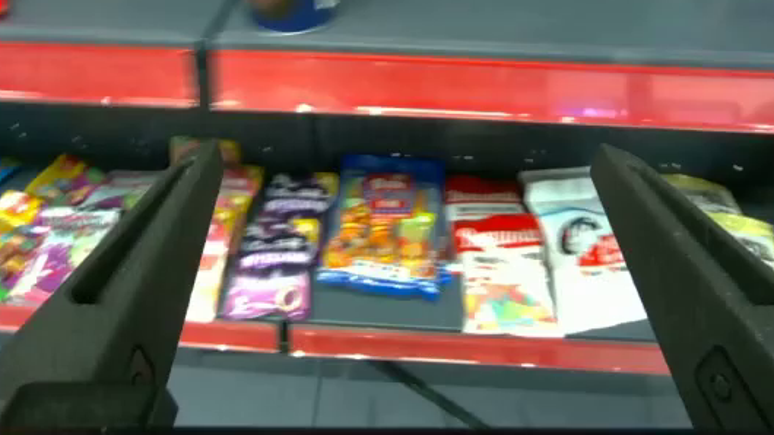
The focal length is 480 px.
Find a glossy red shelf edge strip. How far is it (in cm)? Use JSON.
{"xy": [723, 99], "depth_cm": 31.2}
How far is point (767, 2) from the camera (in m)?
0.366
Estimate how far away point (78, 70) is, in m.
0.342
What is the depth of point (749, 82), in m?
0.308
